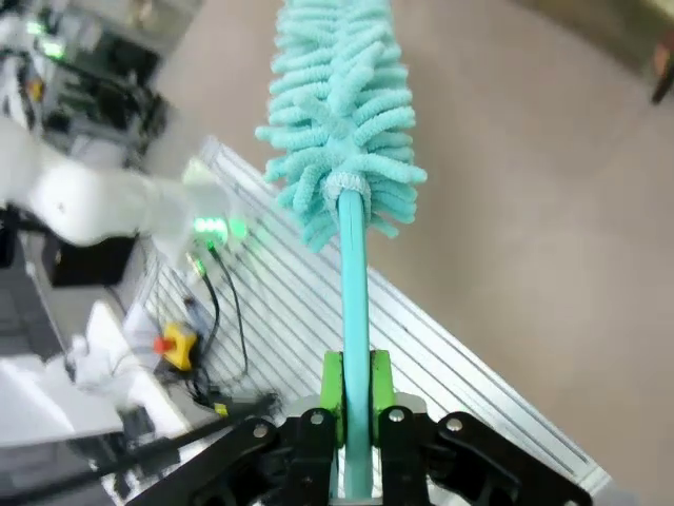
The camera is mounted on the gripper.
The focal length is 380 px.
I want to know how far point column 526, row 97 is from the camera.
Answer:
37.9 centimeters
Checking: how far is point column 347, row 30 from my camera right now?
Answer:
16.4 centimeters
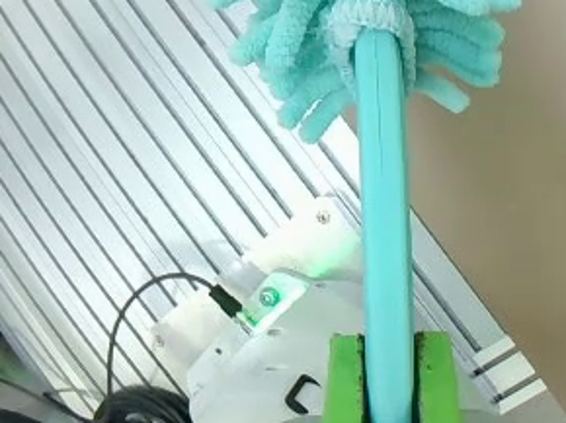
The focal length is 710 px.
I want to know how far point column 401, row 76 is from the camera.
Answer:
13.8 centimeters
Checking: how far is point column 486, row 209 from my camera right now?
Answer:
38.8 centimeters
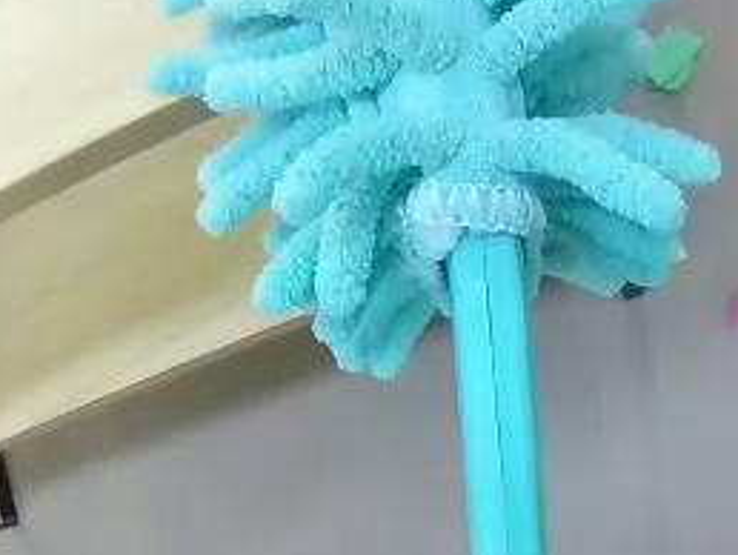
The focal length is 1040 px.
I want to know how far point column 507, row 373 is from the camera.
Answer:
13.6 centimeters
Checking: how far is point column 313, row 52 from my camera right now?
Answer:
15.2 centimeters
